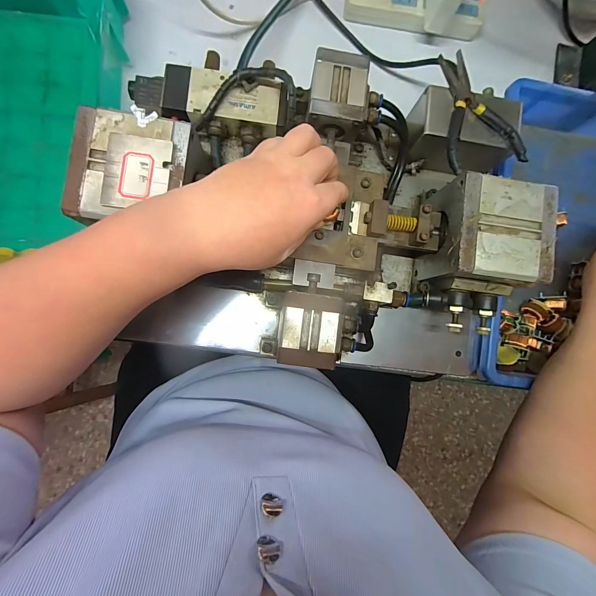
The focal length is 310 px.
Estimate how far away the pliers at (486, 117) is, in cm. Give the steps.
Edge pixels: (438, 56), (460, 173)
True size across the view: about 11.8 cm
Size in the image = sqrt((460 - 438)^2 + (173 - 56)^2) = 119 px
Distance from the camera = focal length * true size / size in the image = 310 * 11.8 / 119 = 30.7 cm
